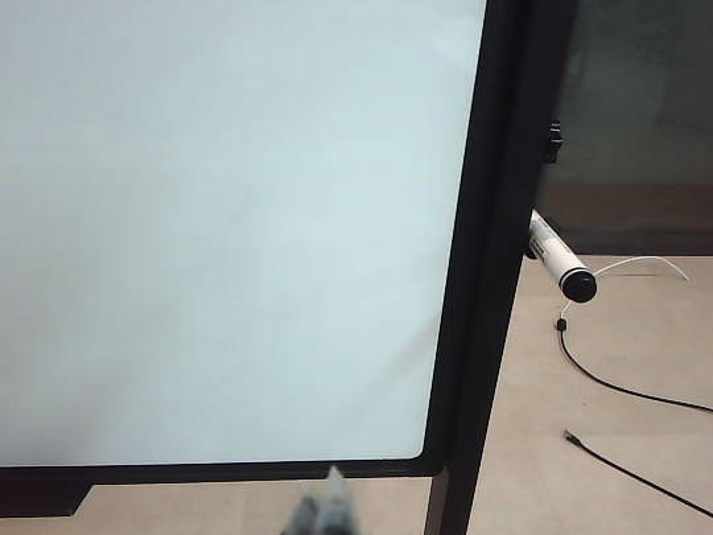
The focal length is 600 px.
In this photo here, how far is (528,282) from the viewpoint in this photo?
6.547 ft

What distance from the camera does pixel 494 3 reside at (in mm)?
262

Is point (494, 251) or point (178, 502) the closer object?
point (494, 251)

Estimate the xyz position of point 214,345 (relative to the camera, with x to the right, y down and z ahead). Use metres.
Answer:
(-0.080, 0.044, 0.342)

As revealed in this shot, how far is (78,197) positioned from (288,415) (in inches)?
6.74

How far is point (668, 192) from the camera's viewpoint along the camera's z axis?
2123 millimetres

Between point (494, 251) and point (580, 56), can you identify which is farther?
point (580, 56)

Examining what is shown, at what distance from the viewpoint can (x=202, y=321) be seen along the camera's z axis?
1.098ft

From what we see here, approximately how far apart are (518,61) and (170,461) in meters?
0.306

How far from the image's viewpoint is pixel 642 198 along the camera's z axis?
2128 mm

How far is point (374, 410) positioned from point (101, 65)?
0.786 ft

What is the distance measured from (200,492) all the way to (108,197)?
1.076 meters

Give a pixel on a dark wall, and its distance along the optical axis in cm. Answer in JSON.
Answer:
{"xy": [687, 81], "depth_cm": 192.6}

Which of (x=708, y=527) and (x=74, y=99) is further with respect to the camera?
(x=708, y=527)

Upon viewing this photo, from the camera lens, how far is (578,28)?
5.955 feet

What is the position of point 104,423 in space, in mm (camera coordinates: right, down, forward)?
(-150, 93, 366)

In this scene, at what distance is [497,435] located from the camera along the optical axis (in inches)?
53.18

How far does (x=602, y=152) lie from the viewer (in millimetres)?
2025

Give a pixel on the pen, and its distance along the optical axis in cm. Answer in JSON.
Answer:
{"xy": [557, 259], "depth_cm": 28.0}
